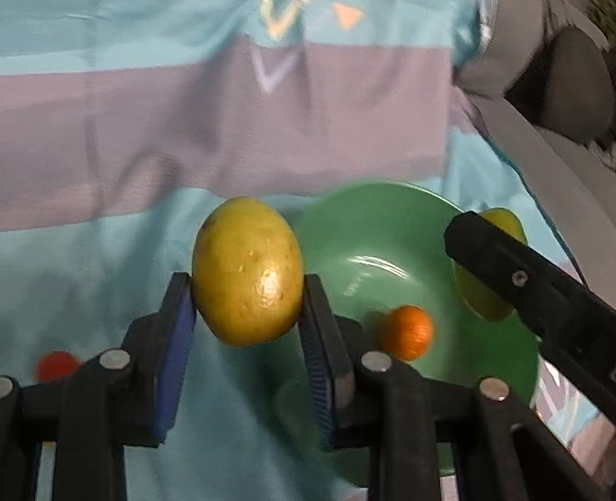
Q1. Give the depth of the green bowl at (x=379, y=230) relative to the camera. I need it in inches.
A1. 12.2

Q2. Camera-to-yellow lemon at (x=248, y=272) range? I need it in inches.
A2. 4.1

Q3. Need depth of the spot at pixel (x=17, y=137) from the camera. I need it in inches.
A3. 9.5

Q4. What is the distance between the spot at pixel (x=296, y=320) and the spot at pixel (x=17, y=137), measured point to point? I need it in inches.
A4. 10.9

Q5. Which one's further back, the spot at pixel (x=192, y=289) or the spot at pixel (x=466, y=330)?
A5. spot at pixel (x=466, y=330)

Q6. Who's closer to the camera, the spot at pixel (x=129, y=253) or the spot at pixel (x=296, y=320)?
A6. spot at pixel (x=296, y=320)

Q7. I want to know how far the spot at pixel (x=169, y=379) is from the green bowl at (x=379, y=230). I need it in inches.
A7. 9.8

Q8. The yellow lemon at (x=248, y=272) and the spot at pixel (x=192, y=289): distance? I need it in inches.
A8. 0.8

